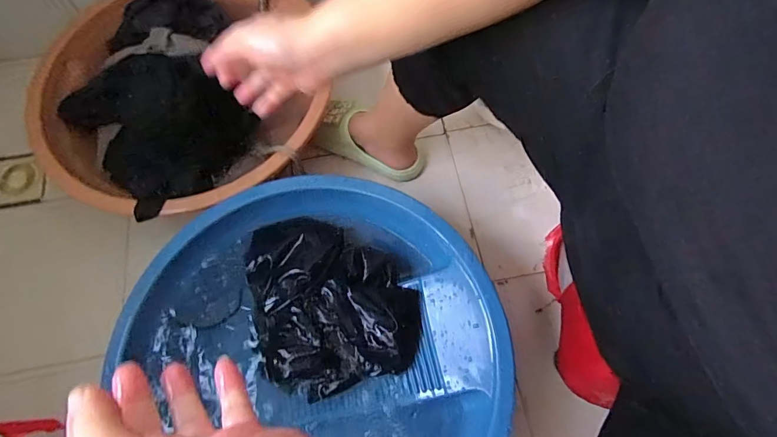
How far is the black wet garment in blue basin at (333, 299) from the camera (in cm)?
58.6
